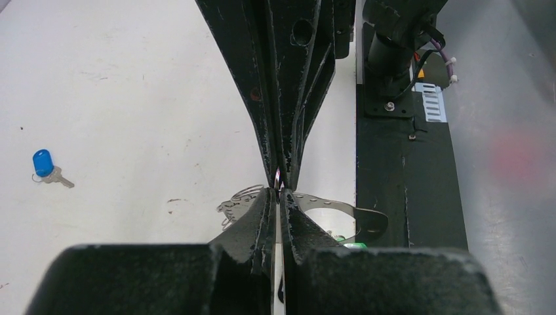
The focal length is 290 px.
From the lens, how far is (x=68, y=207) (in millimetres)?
371

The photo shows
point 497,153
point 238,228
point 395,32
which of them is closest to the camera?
point 238,228

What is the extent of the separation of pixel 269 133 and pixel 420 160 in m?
0.31

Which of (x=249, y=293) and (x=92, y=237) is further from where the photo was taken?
(x=92, y=237)

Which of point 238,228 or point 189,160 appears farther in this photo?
point 189,160

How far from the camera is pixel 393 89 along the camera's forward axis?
0.43 m

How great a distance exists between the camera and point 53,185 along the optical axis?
385mm

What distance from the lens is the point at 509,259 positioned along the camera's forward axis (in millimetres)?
323

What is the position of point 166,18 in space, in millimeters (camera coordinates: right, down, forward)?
(-217, -268, 531)

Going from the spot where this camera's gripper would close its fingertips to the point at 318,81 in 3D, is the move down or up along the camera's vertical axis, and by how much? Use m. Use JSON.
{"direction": "up", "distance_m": 0.063}

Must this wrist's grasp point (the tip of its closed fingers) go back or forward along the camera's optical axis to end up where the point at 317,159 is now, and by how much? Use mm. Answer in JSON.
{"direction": "forward", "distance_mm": 239}

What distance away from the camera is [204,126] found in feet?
1.37

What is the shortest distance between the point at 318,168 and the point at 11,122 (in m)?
0.48

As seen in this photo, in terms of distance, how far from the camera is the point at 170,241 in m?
0.35

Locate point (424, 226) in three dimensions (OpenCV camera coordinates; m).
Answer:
(0.173, 0.079, 0.343)

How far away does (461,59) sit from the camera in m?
0.46

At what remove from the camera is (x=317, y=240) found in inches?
3.16

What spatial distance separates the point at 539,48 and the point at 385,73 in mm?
284

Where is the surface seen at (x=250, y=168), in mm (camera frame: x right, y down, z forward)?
(-43, 11, 385)

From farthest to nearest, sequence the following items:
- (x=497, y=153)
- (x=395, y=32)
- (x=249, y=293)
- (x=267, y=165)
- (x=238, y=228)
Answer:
(x=497, y=153), (x=395, y=32), (x=267, y=165), (x=238, y=228), (x=249, y=293)

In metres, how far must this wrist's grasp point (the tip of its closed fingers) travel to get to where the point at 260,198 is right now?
0.03

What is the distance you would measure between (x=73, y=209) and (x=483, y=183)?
537mm

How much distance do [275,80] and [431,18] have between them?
30.9 centimetres

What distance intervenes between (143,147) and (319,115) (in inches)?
10.20

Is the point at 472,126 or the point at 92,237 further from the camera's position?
the point at 472,126

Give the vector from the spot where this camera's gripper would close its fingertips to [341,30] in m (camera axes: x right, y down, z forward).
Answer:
(0.033, -0.088, 0.002)

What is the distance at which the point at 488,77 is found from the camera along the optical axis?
44.6 centimetres
